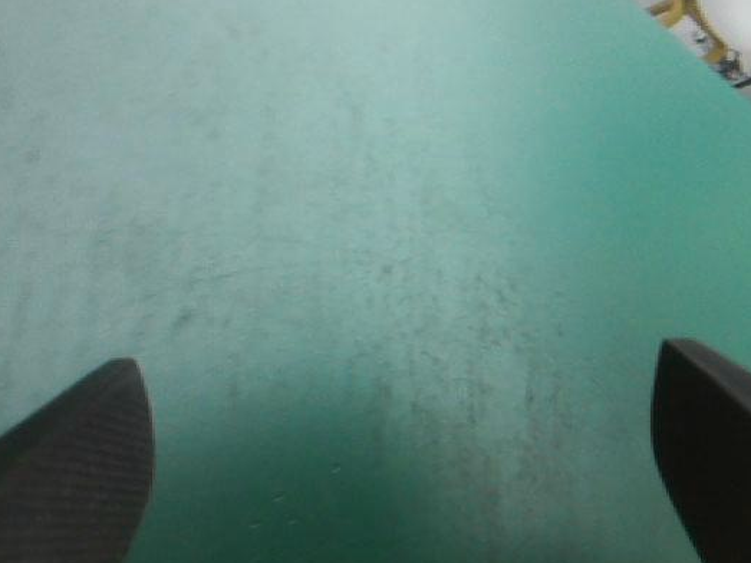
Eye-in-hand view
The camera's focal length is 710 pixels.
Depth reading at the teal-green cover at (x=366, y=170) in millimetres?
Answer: About 363 millimeters.
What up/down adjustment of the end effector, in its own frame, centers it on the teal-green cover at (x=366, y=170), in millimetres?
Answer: Down by 35 millimeters.
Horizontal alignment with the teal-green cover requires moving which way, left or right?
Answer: Left!
